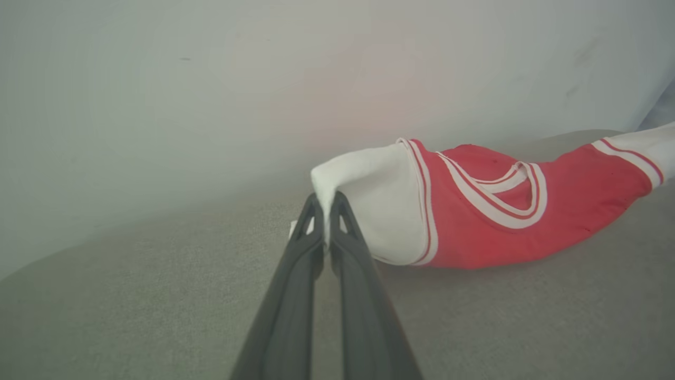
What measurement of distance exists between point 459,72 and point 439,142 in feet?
0.48

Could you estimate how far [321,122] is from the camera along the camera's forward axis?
1.533 feet

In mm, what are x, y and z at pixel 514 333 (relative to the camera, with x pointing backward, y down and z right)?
(-203, 123, 149)

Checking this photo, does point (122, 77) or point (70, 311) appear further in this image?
point (122, 77)

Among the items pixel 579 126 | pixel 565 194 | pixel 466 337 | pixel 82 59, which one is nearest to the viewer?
pixel 466 337

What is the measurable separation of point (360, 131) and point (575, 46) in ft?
1.54

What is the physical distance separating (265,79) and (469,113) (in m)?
0.41

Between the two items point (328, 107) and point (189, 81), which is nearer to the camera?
point (189, 81)

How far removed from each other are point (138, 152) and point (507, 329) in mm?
549

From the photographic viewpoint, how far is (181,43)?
0.35m

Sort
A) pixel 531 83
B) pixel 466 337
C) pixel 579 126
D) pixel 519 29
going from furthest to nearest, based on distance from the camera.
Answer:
pixel 579 126 → pixel 531 83 → pixel 519 29 → pixel 466 337

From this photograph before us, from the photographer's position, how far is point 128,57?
344 millimetres

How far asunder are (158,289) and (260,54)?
33.0 cm

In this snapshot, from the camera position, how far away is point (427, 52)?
43.2cm

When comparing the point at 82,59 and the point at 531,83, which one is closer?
the point at 82,59

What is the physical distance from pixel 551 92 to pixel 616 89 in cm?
21.7

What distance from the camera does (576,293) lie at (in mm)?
228

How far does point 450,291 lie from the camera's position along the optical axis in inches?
9.22

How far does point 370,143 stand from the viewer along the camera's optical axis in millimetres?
518

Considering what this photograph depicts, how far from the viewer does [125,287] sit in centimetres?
24.7

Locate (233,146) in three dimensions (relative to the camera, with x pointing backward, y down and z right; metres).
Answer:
(-0.458, -0.065, -0.179)

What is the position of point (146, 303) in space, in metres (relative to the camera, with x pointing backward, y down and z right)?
(-0.233, 0.111, -0.174)

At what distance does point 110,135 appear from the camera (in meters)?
0.40
